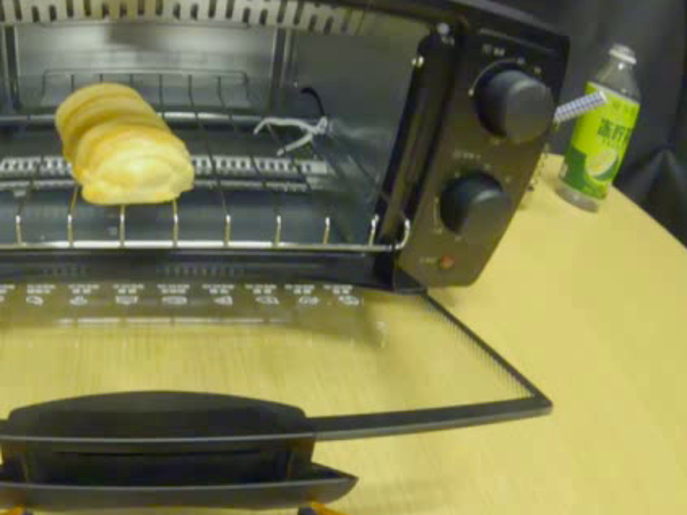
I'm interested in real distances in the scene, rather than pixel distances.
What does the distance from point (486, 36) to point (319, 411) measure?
196 mm

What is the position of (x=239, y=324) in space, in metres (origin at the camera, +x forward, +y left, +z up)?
(0.255, 0.050, -0.037)

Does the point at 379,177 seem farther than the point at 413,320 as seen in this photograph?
No

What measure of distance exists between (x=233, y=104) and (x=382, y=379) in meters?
0.267

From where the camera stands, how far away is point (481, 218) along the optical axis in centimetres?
25.0

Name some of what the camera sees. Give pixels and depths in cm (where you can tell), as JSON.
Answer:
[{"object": "small green bottle", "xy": [598, 134], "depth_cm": 46.7}, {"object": "golden bread roll", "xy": [124, 147]}, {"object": "black toaster oven", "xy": [481, 130], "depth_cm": 23.0}, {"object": "wire rack", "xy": [26, 212]}]

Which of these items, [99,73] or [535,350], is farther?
[99,73]

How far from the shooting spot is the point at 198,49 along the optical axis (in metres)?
0.361

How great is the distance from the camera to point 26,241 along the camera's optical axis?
21.2 centimetres

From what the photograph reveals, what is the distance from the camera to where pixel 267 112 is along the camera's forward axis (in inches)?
15.72

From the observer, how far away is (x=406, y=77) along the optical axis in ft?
0.726

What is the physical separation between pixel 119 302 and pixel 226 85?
0.741 feet

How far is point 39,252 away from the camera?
0.700 ft

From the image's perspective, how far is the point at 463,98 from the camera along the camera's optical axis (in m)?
0.218

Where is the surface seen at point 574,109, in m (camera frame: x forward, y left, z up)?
(0.403, -0.203, 0.143)

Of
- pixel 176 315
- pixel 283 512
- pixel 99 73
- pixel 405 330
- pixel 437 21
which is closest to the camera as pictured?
pixel 283 512

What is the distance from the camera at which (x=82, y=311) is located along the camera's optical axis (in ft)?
0.770

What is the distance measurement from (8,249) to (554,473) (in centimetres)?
28.1
